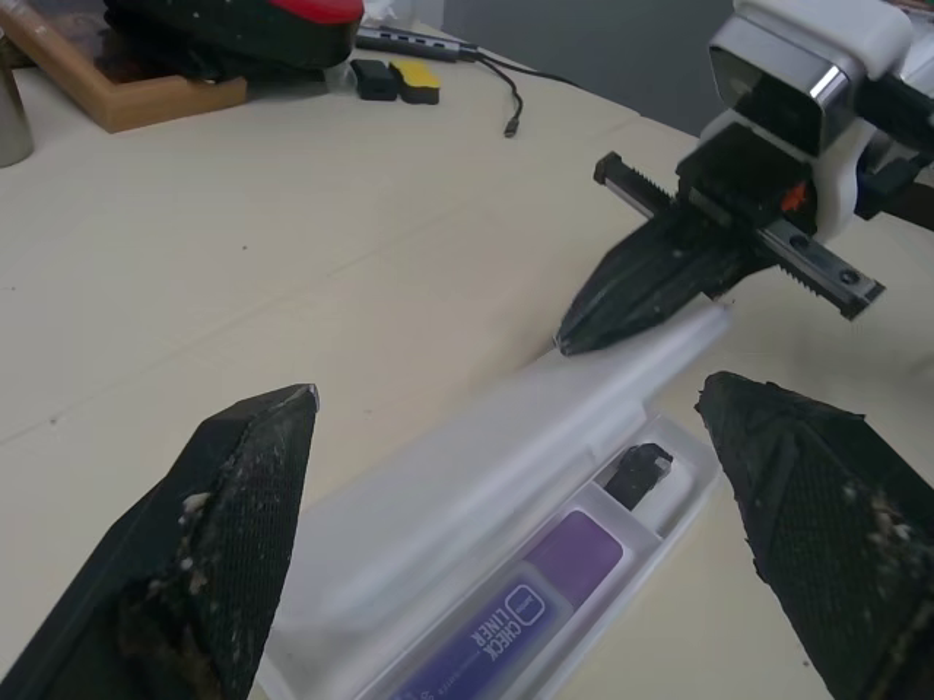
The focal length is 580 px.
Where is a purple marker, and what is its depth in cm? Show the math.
Position in the image: (477, 662)
Opposite edges: (483, 601), (538, 652)
Span in pixels = √((538 − 483)² + (652 − 601)²) = 75 px
Physical span ≈ 2.5 cm
Distance = focal length × physical span ÷ span in pixels = 580 × 2.5 ÷ 75 = 19.3 cm
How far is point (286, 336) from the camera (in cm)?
29.5
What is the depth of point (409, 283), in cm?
34.3
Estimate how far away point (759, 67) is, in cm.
15.3
